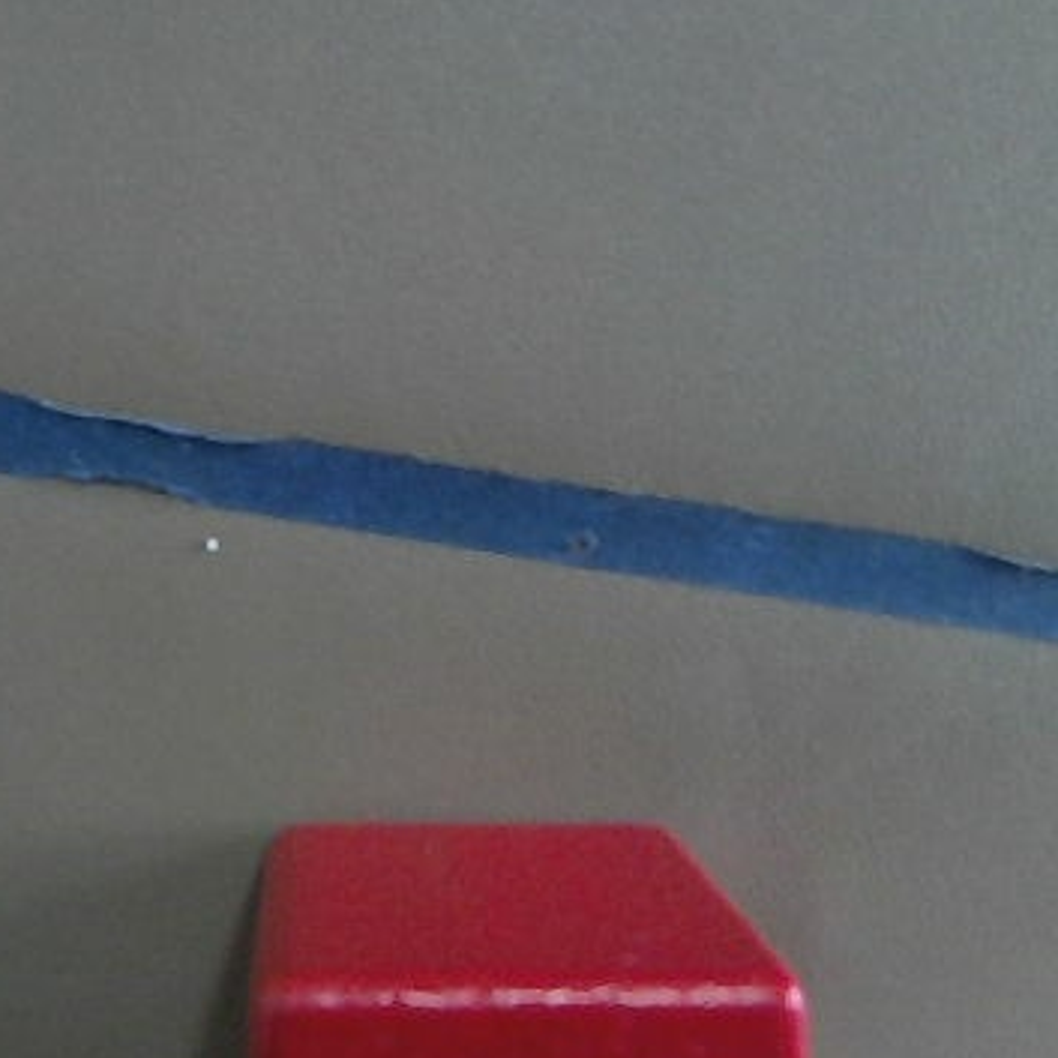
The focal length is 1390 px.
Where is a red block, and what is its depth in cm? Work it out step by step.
Position in the image: (460, 984)
Endpoints: (256, 983), (795, 983)
Size in pixels = 795 − 256 = 539 px
True size ≈ 4.7 cm
Distance from the camera = focal length × true size ÷ size in pixels = 1390 × 4.7 ÷ 539 = 12.1 cm
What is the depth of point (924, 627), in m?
0.172
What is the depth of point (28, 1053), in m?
0.170
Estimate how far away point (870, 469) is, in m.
0.171
